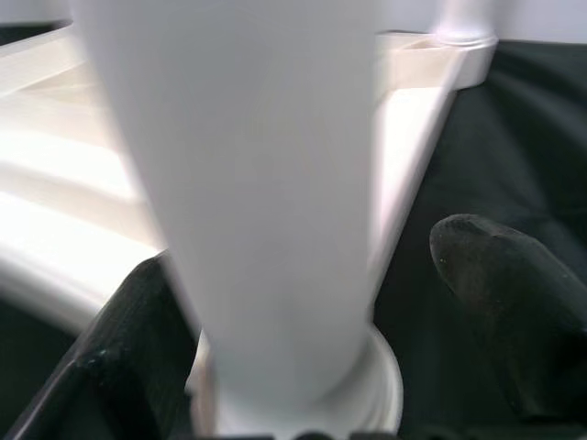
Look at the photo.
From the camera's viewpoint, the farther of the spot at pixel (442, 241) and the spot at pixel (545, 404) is the spot at pixel (442, 241).
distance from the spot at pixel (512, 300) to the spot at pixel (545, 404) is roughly 18mm
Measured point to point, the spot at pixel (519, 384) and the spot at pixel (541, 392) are 4mm apart.
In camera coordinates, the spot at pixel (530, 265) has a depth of 69mm.
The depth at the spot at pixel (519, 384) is 68mm.
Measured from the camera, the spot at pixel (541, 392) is 63mm away.
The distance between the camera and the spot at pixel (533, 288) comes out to 67mm.
